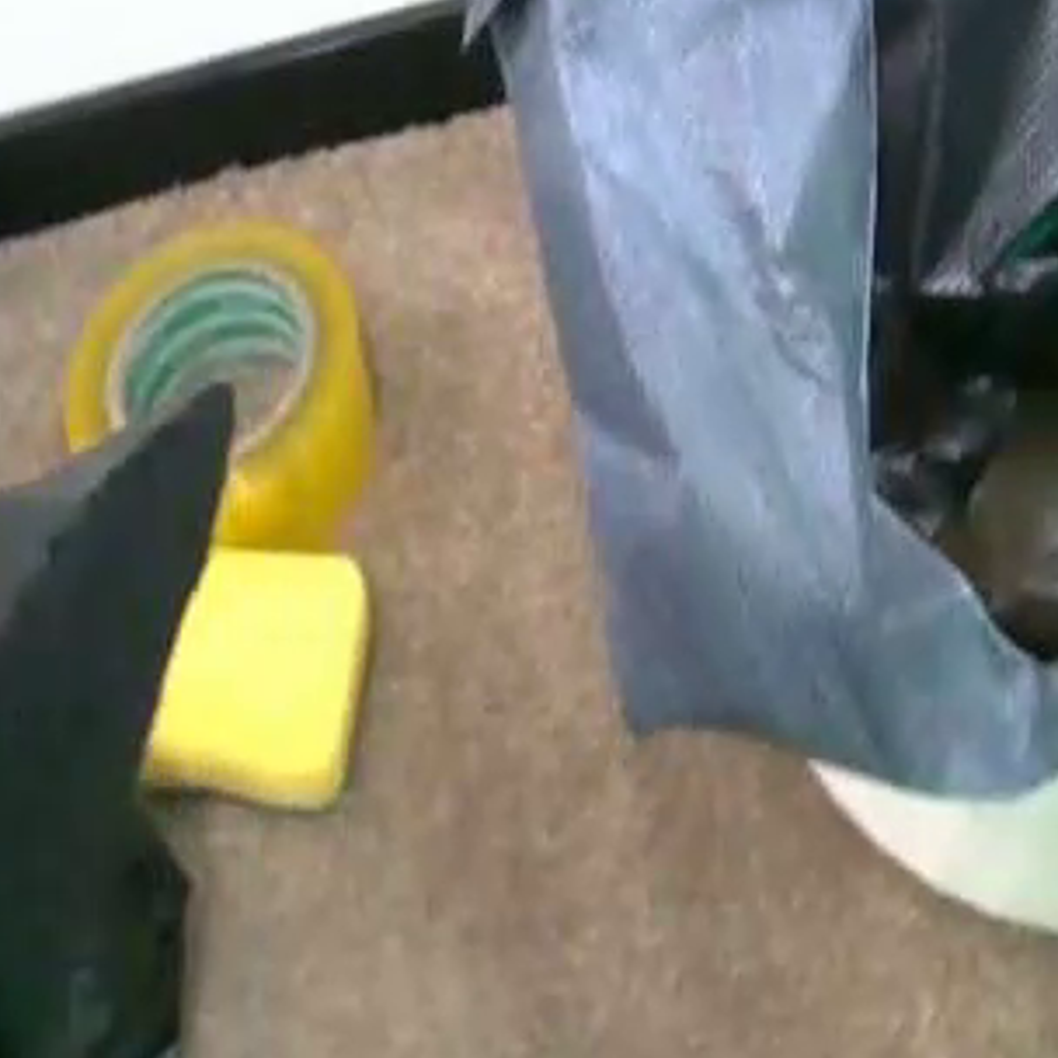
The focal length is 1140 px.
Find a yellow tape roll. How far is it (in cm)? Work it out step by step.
Position in the image: (241, 304)
Opposite edges: (101, 303), (369, 445)
Apparent span = sqrt((369 - 101)^2 + (445 - 303)^2) = 303 px
Physical span: about 12.7 cm
Distance = focal length * physical span / apparent span = 1140 * 12.7 / 303 = 47.8 cm
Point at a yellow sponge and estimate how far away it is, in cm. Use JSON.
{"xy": [259, 711], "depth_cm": 40.5}
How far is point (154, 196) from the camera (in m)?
0.57
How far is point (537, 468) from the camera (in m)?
0.49
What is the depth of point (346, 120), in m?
0.57
